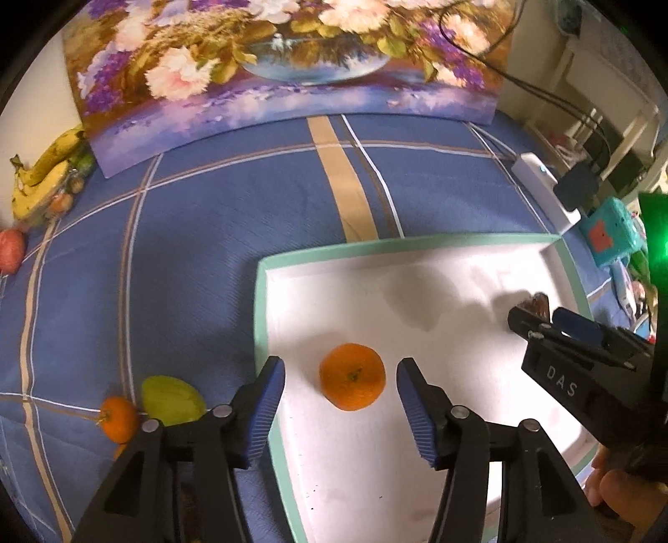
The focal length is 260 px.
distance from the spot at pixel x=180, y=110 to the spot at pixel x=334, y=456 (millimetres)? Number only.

360

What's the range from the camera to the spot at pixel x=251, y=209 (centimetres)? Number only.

19.4

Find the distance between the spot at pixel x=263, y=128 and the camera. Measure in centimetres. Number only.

24.1

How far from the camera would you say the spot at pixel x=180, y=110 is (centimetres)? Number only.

19.2

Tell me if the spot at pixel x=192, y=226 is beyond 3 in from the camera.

Yes.

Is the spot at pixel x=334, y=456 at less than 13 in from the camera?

Yes.

